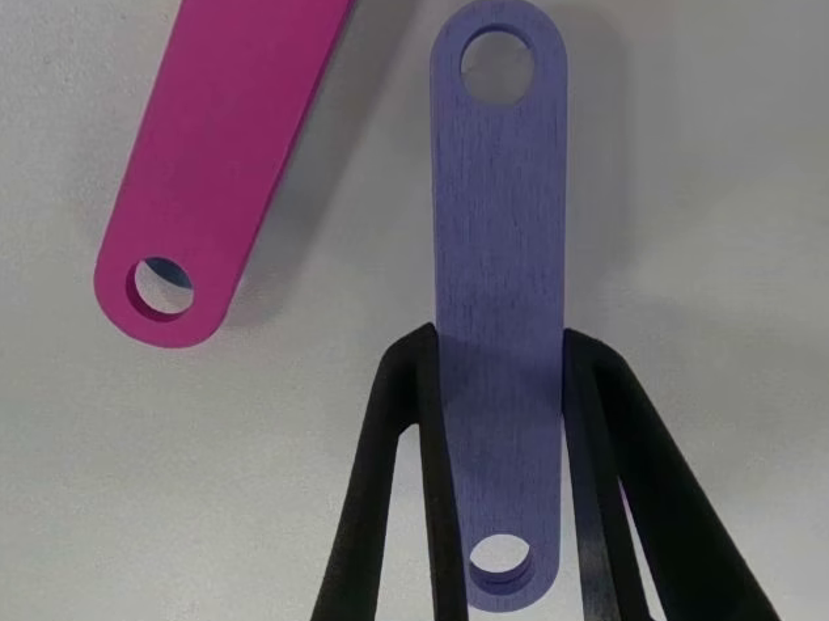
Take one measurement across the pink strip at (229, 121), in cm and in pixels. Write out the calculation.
True size ~ 2.0 cm
Edge pixels: (153, 90), (291, 147)
Size in the image = sqrt((291 - 153)**2 + (147 - 90)**2) = 149 px
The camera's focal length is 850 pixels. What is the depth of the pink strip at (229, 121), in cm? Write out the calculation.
Depth = focal length * true size / size in the image = 850 * 2.0 / 149 = 11.4 cm
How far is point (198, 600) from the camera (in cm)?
15.8
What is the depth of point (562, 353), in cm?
12.0
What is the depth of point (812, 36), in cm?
12.1
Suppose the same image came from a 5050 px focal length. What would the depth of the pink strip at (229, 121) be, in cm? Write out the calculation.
Depth = focal length * true size / size in the image = 5050 * 2.0 / 149 = 67.8 cm
